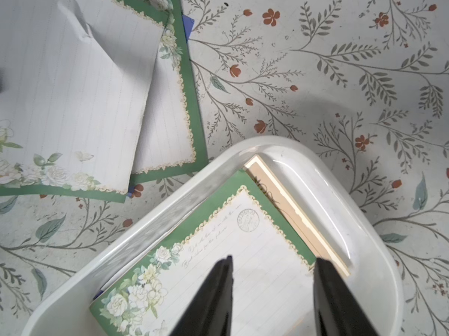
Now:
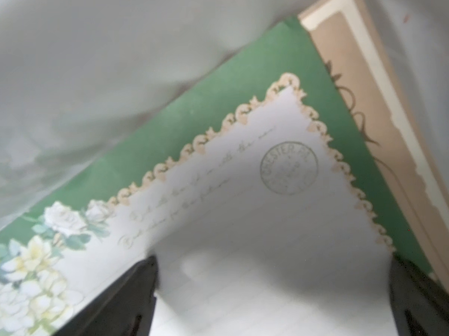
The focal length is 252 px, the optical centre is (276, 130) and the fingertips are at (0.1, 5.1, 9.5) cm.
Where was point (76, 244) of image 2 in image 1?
[165, 267]
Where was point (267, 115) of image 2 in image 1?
[237, 200]
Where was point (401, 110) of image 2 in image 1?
[287, 190]
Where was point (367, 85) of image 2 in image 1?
[270, 183]
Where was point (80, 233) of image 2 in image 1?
[167, 261]
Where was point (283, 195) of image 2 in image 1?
[247, 232]
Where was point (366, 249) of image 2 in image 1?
[285, 253]
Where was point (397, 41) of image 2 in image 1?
[279, 164]
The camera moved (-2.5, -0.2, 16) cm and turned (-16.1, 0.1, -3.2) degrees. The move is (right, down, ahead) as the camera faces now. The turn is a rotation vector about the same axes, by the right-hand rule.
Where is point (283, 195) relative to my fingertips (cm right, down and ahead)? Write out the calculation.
Match in image 1: (247, 232)
Lens distortion: small, but non-square pixels can throw off triangulation
Estimated depth ≈ 8.5 cm
Right of the camera ≈ 0.2 cm
Down from the camera ≈ 2.0 cm
Offset = (right, down, depth) − fingertips = (0.2, 2.0, 8.5) − (0.1, 5.1, 9.5) = (0.1, -3.1, -1.0) cm
Between the fingers? no
